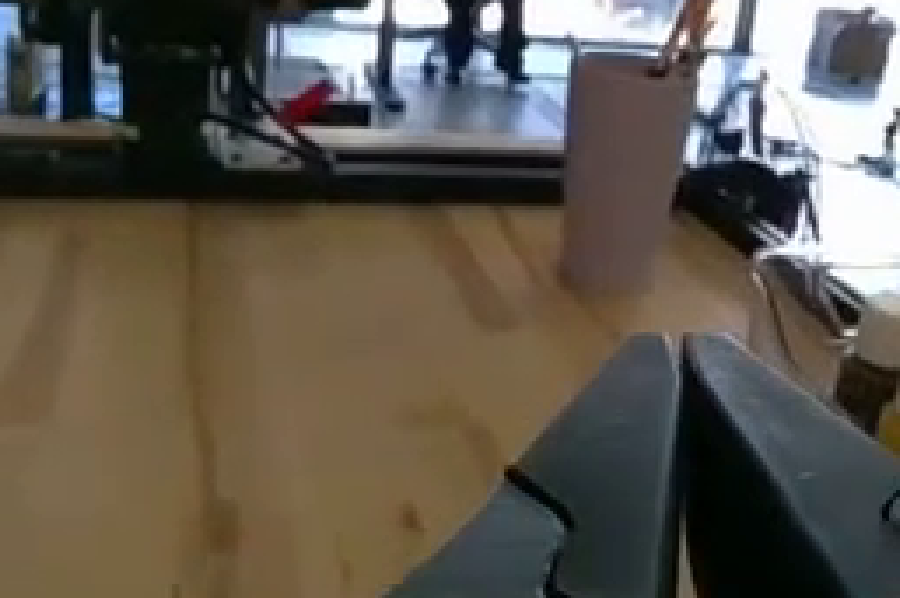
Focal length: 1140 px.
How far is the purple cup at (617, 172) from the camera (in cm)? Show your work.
Physical size ~ 6.4 cm
Endpoints: (566, 169), (678, 177)
Size in pixels = sqrt((678 - 566)**2 + (177 - 169)**2) = 112 px
Distance = focal length * physical size / size in pixels = 1140 * 6.4 / 112 = 65.1 cm
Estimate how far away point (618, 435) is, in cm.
8.2
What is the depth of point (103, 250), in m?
0.631
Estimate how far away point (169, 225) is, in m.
0.680
